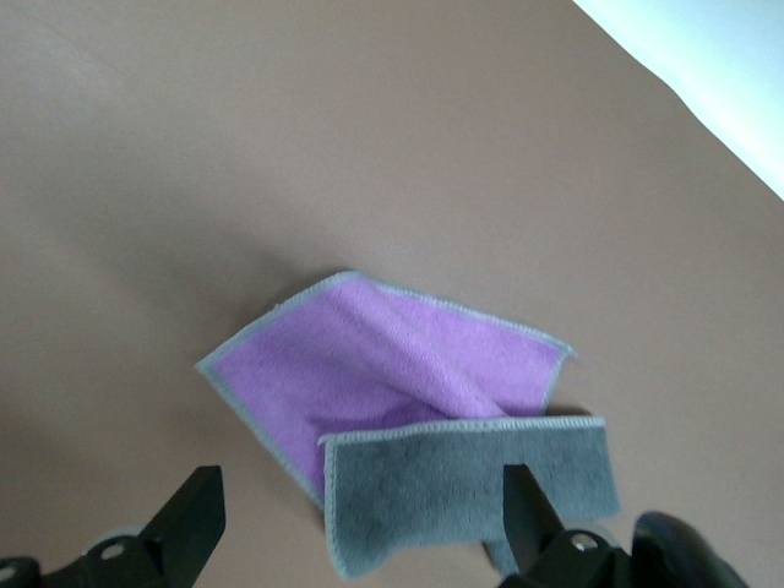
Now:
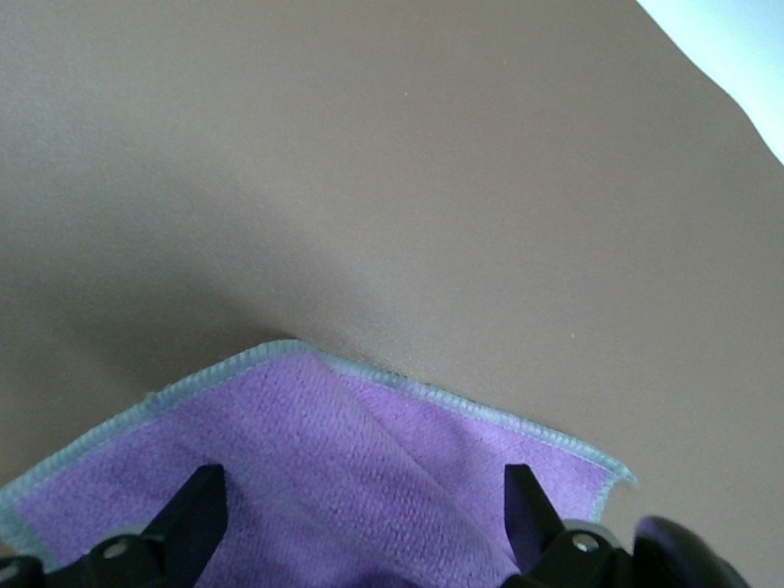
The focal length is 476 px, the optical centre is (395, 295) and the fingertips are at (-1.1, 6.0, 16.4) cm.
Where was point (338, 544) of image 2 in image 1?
[386, 388]
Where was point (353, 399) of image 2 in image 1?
[391, 305]
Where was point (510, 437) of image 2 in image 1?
[493, 330]
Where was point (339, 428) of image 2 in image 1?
[383, 317]
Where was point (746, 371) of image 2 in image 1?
[668, 284]
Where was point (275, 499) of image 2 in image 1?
[349, 362]
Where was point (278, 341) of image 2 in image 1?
[346, 272]
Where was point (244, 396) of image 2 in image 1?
[329, 302]
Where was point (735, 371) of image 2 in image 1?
[659, 284]
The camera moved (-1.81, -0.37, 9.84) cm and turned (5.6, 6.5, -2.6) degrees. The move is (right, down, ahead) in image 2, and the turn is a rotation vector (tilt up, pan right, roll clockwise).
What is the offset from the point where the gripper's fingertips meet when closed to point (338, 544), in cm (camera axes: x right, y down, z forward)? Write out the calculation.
Match in image 1: (386, 388)
Lens distortion: small
Without the rotation = (386, 388) rotated by (-5.6, -6.5, 2.6) degrees = (325, 437)
Disparity in y = 437 - 544 = -107 px
Pixels from centre = 437 - 295 = 142 px
Depth = (focal length · move down - pixels from centre · move ahead) / disparity = (476 · (-0.37) - 142 · 9.84) / (-107) = (-176.12 - 1397.28) / (-107) = -1573.4 / (-107) = 14.7 cm
Right of the camera = (x - centre x) · depth / focal length = (338 - 395) · 14.7 / 476 = -1.8 cm
Down from the camera = (y - centre y) · depth / focal length = (544 - 295) · 14.7 / 476 = 7.7 cm
Offset = (right, down, depth) - fingertips = (-1.8, 7.7, 14.7) - (-1.1, 6.0, 16.4) = (-0.7, 1.7, -1.7) cm
Would closing now pinch that exact spot? maybe
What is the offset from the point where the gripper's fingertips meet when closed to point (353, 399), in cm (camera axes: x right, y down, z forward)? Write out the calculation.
Match in image 1: (391, 305)
Lens distortion: small
Without the rotation = (391, 305) rotated by (-5.6, -6.5, 2.6) degrees = (335, 351)
Disparity in y = 351 - 399 = -48 px
Pixels from centre = 351 - 295 = 56 px
Depth = (focal length · move down - pixels from centre · move ahead) / disparity = (476 · (-0.37) - 56 · 9.84) / (-48) = (-176.12 - 551.04) / (-48) = -727.16 / (-48) = 15.1 cm
Right of the camera = (x - centre x) · depth / focal length = (353 - 395) · 15.1 / 476 = -1.3 cm
Down from the camera = (y - centre y) · depth / focal length = (399 - 295) · 15.1 / 476 = 3.3 cm
Offset = (right, down, depth) - fingertips = (-1.3, 3.3, 15.1) - (-1.1, 6.0, 16.4) = (-0.2, -2.7, -1.3) cm
Would closing now pinch that exact spot? no
